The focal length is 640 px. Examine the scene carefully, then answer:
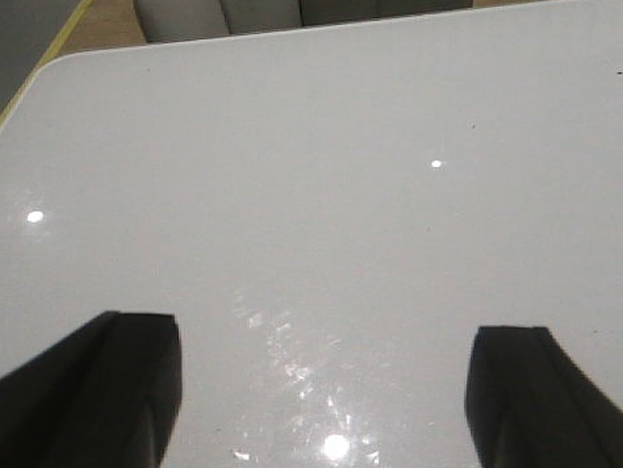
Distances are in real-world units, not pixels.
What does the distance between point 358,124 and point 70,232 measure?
271 millimetres

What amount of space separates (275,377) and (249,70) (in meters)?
0.418

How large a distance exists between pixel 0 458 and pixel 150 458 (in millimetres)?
24

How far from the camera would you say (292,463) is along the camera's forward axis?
1.176 ft

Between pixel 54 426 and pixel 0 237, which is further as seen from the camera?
pixel 0 237

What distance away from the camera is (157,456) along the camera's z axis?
0.096m

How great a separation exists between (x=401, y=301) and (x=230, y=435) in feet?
0.461

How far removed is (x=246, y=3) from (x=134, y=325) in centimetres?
94.0

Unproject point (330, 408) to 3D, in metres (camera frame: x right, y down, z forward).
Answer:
(0.011, 0.102, 0.381)

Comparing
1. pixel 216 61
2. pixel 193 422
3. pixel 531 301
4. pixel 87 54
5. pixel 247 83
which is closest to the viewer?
pixel 193 422

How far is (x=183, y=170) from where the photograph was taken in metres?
0.585

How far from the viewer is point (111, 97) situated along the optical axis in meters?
0.705

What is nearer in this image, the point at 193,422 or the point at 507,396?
the point at 507,396

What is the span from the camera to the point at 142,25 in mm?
885

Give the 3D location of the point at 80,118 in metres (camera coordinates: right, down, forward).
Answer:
(-0.240, -0.120, 0.679)

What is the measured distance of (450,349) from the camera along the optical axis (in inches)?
15.76

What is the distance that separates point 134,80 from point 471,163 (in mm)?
399

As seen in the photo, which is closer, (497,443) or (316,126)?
(497,443)

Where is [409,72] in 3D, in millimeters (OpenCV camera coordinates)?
(102, -168, 666)

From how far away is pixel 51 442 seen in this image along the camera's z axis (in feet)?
0.259

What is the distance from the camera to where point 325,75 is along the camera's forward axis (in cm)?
68.4

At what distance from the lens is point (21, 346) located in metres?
0.449

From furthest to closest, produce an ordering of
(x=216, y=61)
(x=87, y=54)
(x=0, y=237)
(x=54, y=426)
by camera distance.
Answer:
(x=87, y=54)
(x=216, y=61)
(x=0, y=237)
(x=54, y=426)
